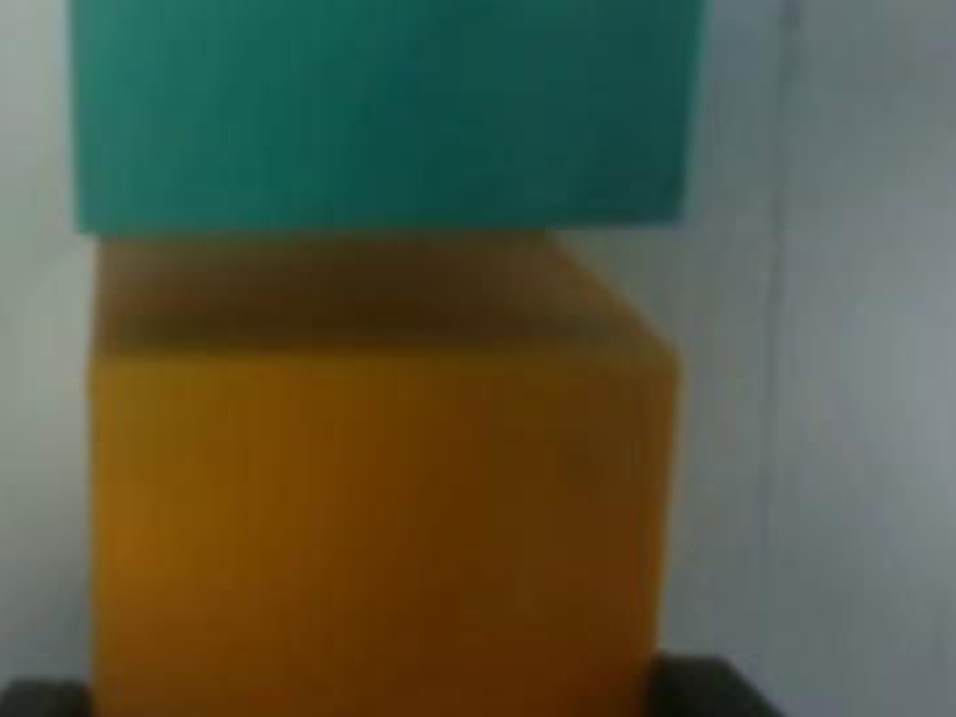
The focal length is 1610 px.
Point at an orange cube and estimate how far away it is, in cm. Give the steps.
Location: (382, 456)
Edge pixels: (97, 557), (661, 550)
Size in pixels = √((661 - 97)² + (557 - 550)²) = 564 px
Real size ≈ 3.8 cm
Distance from the camera = focal length × real size / size in pixels = 1610 × 3.8 / 564 = 10.8 cm
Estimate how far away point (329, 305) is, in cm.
11.5
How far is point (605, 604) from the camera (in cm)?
10.9
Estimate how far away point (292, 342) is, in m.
0.105
